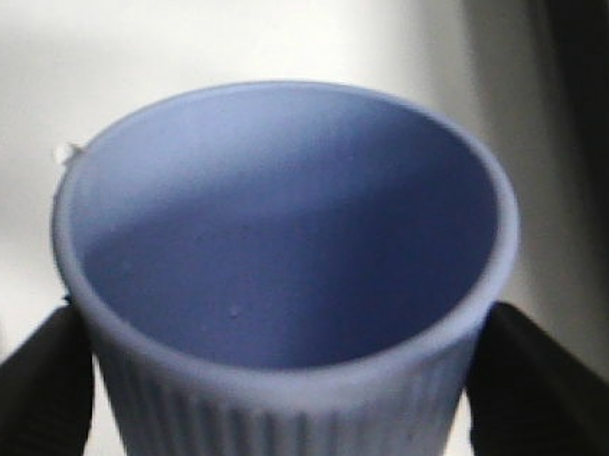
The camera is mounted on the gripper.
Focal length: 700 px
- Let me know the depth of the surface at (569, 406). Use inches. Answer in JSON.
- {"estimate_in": 3.5}
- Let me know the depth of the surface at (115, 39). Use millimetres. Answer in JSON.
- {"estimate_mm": 369}
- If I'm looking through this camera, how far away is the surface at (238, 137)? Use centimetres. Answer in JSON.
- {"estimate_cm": 16.2}
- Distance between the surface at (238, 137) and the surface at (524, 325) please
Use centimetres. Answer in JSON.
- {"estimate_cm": 7.8}
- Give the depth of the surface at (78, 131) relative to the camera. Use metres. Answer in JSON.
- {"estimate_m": 0.382}
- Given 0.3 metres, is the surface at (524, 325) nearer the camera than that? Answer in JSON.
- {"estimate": true}
